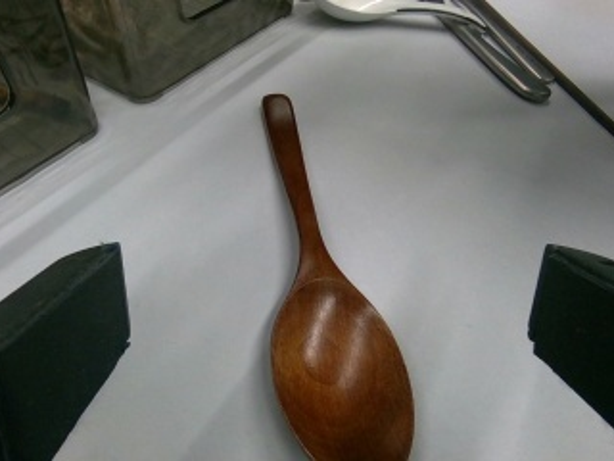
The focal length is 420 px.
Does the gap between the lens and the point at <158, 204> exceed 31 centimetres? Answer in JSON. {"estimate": false}
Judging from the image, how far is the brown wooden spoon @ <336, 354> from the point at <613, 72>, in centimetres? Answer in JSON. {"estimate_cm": 29.1}
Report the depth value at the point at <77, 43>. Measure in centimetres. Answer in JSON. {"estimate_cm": 20.8}
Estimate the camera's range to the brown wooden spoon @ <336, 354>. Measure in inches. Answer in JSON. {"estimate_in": 5.2}
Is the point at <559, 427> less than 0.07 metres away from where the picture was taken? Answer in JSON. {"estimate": false}
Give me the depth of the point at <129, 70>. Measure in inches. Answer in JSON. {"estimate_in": 8.0}
